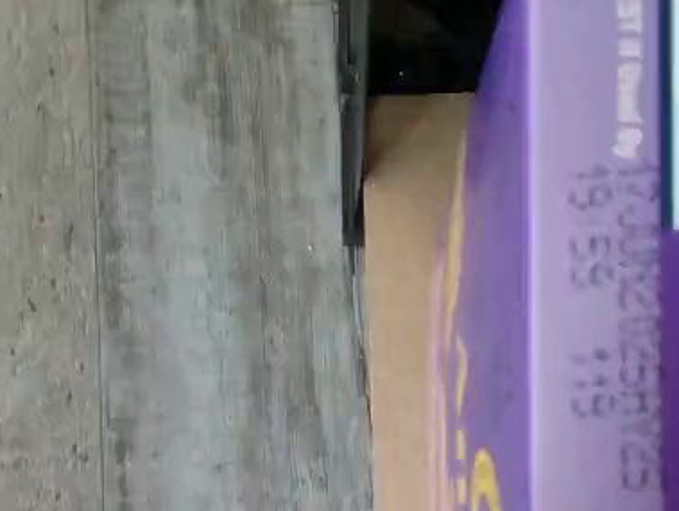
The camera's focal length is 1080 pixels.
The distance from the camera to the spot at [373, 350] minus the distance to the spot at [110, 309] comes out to -71 millimeters.
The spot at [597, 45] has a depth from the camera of 104 millimeters.
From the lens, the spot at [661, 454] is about 99 millimeters away.
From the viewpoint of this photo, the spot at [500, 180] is 122 millimeters away.
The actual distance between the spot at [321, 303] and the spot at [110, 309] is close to 72 millimeters.
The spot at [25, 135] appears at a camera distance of 385 millimeters.
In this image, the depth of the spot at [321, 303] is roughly 377 millimeters.
